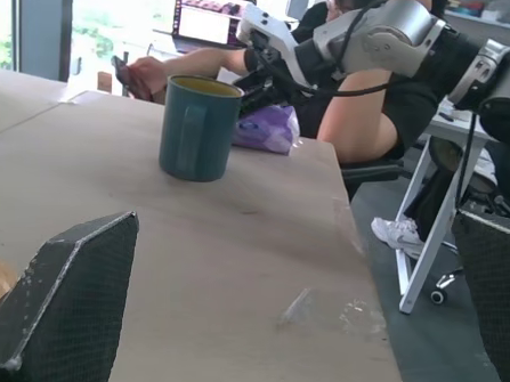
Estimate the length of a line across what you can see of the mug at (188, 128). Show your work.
Actual size ~ 7.0 cm
Edge pixels: (162, 125), (232, 133)
Apparent size = sqrt((232 - 162)**2 + (133 - 125)**2) = 70 px
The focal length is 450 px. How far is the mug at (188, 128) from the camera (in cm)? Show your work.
Depth = focal length * actual size / apparent size = 450 * 7.0 / 70 = 45.0 cm
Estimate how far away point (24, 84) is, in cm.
63.4
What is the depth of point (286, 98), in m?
0.504
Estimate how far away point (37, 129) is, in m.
0.502
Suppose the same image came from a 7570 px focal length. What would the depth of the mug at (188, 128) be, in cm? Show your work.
Depth = focal length * actual size / apparent size = 7570 * 7.0 / 70 = 757.0 cm
